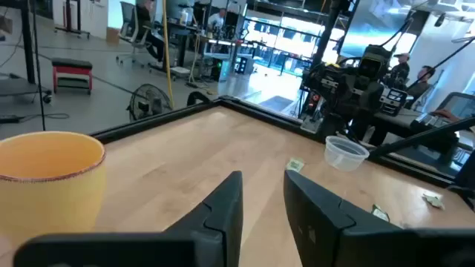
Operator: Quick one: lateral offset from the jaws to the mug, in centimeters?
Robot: left: 19.8
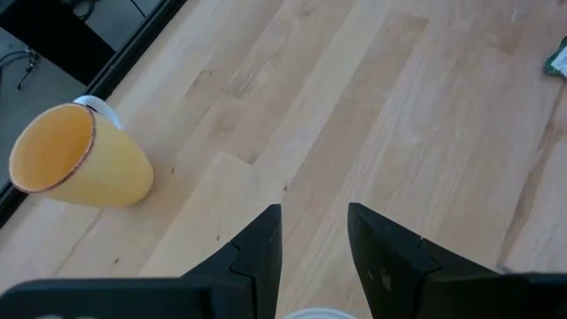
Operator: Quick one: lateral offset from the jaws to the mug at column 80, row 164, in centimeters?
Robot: left: 17.8
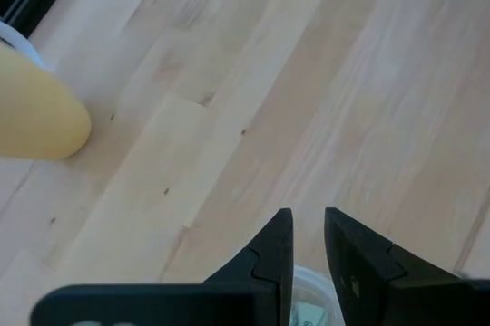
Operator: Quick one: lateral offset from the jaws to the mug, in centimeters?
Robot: left: 19.8
